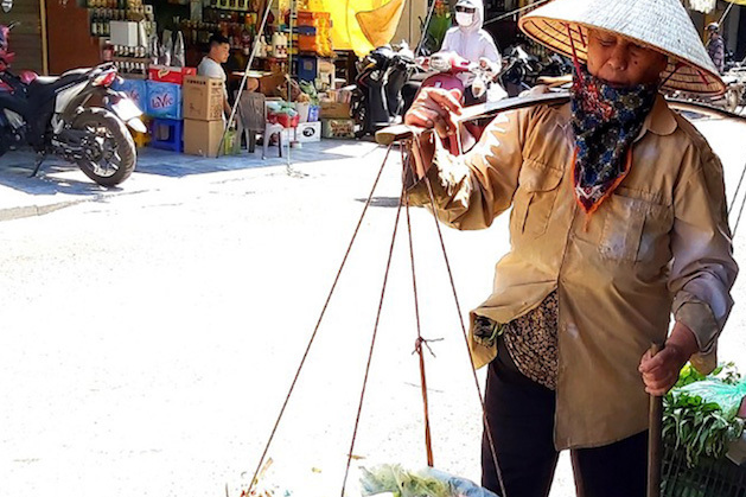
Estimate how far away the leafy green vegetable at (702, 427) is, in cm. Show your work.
Edges: (662, 427), (743, 427)
Actual span ≈ 25.2 cm
Apparent span = 743 − 662 = 81 px
Focal length ≈ 1100 px
Distance = focal length × actual span ÷ apparent span = 1100 × 25.2 ÷ 81 = 342.2 cm
